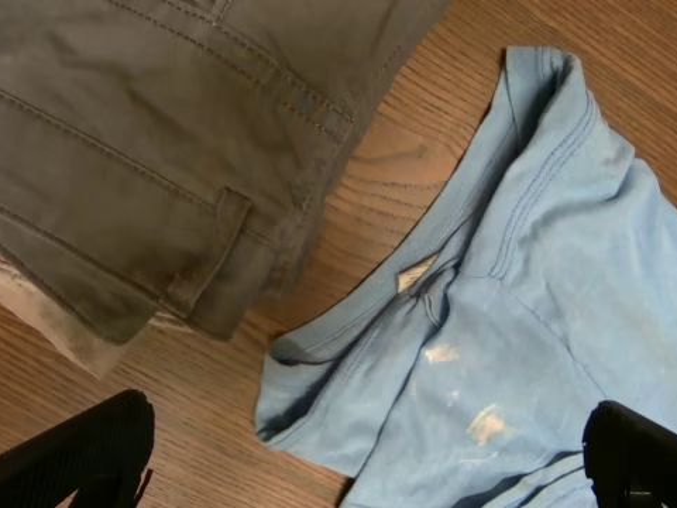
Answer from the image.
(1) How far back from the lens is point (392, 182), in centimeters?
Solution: 24.2cm or so.
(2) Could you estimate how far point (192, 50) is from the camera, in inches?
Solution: About 6.1in from the camera.
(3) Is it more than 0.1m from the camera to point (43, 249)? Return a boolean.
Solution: true
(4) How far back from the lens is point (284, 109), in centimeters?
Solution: Point (284, 109) sits about 15.9cm away.
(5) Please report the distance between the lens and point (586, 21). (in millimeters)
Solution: Depth: 234mm.
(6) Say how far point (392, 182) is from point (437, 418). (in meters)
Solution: About 0.132m, straight-line.
